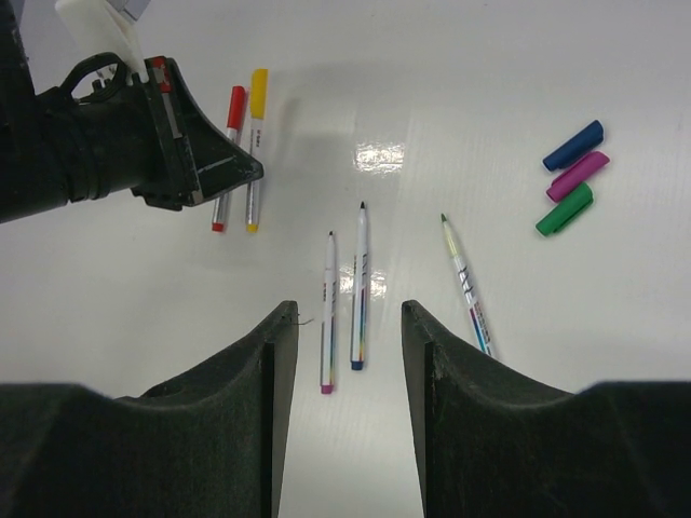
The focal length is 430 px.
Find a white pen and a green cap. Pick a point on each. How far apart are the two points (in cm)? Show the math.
White pen: at (361, 275), depth ~ 33.7 cm
Green cap: at (579, 200), depth ~ 28.0 cm
Gap in the image plane ~ 15.3 cm
Depth gap = 33.7 - 28.0 = 5.7 cm
Straight-line distance = sqrt(gap in the image plane**2 + depth gap**2) = sqrt(15.3**2 + 5.7**2) = 16.3 cm
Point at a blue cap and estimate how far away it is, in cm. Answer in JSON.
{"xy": [591, 137], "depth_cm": 28.1}
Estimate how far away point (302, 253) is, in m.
0.367
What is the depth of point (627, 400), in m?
0.034
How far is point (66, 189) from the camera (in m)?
0.244
